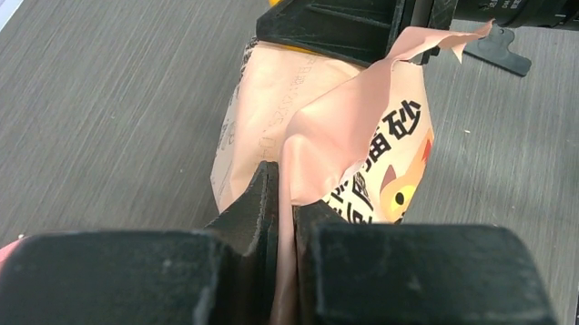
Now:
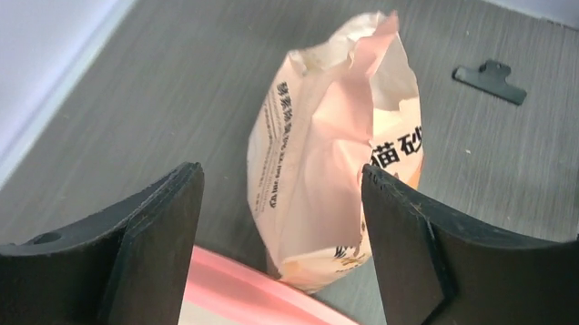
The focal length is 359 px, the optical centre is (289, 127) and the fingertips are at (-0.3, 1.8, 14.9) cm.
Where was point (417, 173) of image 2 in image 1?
[418, 160]
